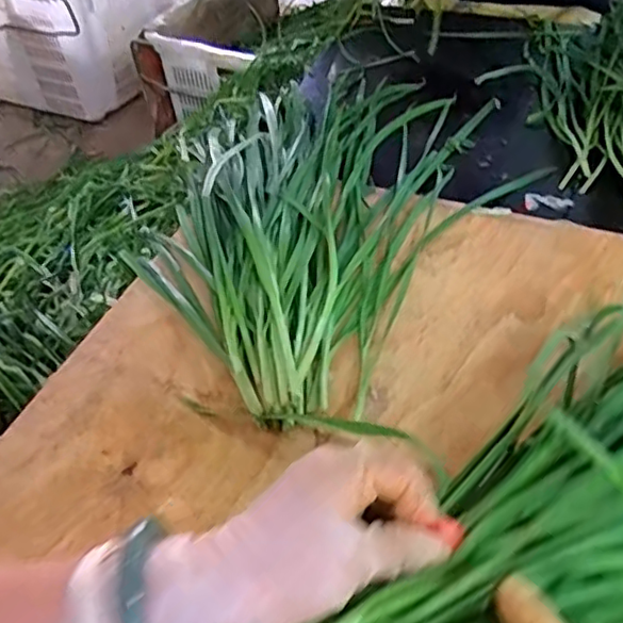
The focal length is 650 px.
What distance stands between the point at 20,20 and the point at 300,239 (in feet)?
5.286

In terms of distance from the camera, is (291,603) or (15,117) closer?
(291,603)

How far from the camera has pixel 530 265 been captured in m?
0.585

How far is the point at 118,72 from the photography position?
6.037 ft

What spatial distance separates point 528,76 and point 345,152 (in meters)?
0.338

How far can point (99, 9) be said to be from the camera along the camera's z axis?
5.941ft

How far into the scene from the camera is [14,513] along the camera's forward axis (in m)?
0.432

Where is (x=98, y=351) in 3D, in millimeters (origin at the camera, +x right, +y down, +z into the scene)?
(-170, 32, 521)

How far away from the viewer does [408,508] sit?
0.937ft

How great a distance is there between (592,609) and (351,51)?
975 mm

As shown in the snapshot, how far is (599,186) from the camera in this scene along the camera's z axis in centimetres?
69.6

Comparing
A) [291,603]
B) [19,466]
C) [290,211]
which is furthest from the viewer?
[290,211]

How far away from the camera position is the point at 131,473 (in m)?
0.449

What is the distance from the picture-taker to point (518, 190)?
69.5 cm

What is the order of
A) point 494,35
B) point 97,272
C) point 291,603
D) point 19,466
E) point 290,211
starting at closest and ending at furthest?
point 291,603, point 19,466, point 290,211, point 97,272, point 494,35

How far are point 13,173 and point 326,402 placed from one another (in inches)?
56.15

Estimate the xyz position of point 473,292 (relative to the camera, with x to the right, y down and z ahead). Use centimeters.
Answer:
(14.0, -1.7, 56.2)

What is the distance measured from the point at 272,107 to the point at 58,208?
1.674 feet

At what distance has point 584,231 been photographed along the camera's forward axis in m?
0.618

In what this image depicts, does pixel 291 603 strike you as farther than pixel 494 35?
No

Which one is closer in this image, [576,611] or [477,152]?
[576,611]

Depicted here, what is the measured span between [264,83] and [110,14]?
93.5cm

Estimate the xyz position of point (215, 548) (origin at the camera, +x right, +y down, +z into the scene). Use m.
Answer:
(-0.038, 0.094, 0.257)
